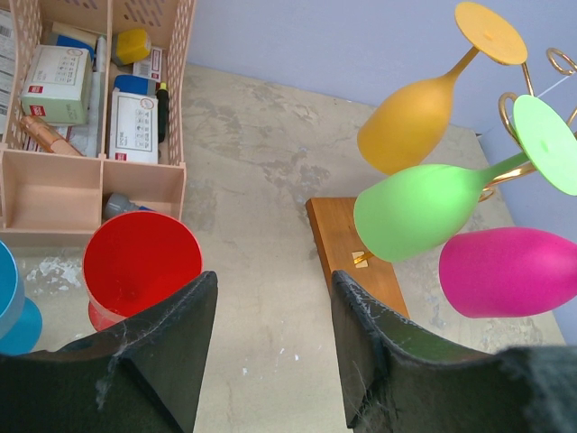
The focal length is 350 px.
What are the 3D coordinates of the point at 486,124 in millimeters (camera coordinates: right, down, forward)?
(501, -245, 901)

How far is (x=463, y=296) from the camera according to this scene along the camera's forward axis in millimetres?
317

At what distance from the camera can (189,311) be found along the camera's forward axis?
0.107m

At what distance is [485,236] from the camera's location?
1.045 feet

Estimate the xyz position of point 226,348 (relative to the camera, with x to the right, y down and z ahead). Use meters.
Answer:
(-0.079, 0.153, 0.416)

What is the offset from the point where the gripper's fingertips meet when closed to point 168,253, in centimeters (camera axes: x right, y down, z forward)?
(-10.1, 0.4, 15.7)

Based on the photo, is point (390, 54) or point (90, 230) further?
point (390, 54)

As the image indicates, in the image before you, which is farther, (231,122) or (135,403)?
(231,122)

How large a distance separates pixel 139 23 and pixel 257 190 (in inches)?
11.33

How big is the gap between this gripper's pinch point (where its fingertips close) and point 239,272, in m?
0.323

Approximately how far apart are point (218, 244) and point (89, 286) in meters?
0.225

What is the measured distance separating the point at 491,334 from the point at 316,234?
386 millimetres

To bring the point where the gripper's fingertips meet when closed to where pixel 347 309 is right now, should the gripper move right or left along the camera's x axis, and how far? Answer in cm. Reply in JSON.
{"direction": "right", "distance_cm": 2.5}

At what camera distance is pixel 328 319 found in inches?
19.41

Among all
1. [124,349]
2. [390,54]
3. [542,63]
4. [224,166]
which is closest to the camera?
[124,349]

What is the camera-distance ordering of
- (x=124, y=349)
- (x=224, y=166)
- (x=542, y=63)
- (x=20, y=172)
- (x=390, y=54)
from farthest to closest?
1. (x=542, y=63)
2. (x=390, y=54)
3. (x=224, y=166)
4. (x=20, y=172)
5. (x=124, y=349)

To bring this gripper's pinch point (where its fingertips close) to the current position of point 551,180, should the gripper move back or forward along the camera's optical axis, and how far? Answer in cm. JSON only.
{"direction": "forward", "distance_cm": 6.3}

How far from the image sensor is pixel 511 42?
0.299m

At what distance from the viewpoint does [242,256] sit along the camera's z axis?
1.555ft

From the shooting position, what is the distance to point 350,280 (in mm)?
129

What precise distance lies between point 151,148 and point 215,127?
0.135 m

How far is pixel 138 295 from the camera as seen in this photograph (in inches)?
14.01

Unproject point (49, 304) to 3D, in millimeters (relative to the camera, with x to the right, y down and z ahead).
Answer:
(-250, 87, 355)

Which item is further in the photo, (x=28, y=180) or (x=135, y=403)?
(x=28, y=180)

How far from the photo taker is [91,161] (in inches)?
13.68

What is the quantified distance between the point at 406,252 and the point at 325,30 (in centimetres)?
42.0

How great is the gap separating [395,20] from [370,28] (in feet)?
0.132
